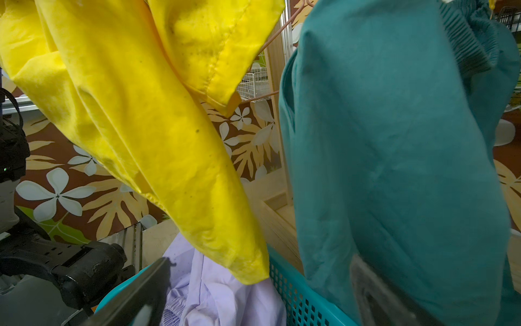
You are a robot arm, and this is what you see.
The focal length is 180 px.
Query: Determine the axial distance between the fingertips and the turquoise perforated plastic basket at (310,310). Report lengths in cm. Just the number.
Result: 7.7
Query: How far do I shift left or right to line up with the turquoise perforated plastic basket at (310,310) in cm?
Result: 6.8 to the right
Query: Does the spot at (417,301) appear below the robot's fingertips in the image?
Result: yes
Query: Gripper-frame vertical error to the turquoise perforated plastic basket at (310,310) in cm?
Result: 19.3 down
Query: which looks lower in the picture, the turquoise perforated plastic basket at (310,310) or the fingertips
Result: the turquoise perforated plastic basket at (310,310)
